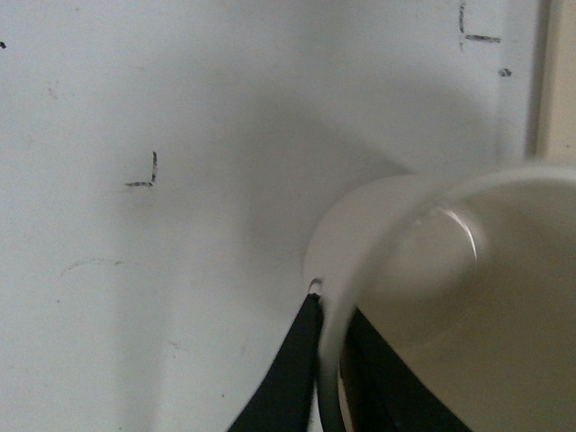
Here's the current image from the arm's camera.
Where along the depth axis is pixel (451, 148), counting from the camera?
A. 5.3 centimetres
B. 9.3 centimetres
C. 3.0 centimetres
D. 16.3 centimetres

D.

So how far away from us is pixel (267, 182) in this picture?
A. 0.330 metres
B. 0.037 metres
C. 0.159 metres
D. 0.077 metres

C.

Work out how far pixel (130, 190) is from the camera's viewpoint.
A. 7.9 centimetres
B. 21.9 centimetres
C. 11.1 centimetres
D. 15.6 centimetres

D.

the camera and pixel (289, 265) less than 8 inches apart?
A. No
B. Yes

B.

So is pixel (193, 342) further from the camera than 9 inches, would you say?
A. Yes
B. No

B.

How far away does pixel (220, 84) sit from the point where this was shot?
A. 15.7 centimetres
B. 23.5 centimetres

A.

